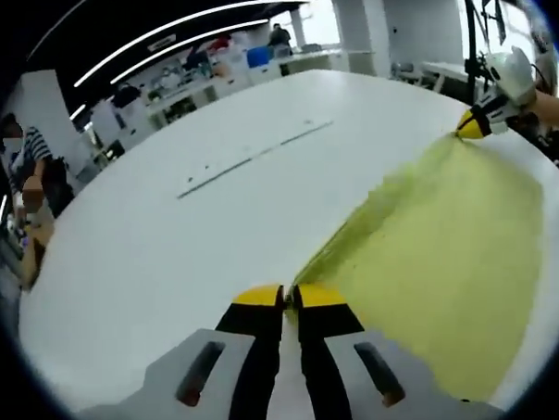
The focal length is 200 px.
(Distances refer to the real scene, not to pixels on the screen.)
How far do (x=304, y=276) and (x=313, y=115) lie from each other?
0.329m

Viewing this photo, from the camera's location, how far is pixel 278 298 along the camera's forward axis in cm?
9.8

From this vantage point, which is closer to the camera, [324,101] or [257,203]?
[257,203]

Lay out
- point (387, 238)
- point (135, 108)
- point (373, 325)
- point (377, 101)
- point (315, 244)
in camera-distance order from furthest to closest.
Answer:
point (135, 108), point (377, 101), point (315, 244), point (387, 238), point (373, 325)

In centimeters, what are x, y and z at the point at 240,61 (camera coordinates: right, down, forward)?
(-46.9, -166.8, 173.8)

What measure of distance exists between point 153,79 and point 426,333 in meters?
6.500

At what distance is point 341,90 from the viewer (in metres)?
0.465

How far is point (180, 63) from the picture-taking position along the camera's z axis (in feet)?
13.100

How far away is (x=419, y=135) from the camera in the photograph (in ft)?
0.792

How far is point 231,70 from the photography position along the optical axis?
1.747m

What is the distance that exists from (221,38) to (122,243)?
6528 mm

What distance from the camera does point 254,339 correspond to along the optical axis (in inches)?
2.45

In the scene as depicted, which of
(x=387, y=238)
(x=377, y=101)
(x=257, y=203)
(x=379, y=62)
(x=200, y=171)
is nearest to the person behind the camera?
(x=387, y=238)

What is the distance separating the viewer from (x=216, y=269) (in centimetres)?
17.0

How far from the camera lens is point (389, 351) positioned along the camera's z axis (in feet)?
0.154

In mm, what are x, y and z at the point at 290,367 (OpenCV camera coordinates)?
(6, 106, 101)

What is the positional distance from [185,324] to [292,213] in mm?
148

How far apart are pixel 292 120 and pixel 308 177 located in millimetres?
184

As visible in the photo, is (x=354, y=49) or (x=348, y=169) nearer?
(x=348, y=169)

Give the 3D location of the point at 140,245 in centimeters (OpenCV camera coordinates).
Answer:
(-19.1, 5.0, 21.7)

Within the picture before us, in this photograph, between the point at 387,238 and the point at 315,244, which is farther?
the point at 315,244

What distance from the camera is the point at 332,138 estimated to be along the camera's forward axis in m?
0.280

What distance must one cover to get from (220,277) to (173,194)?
0.183 meters
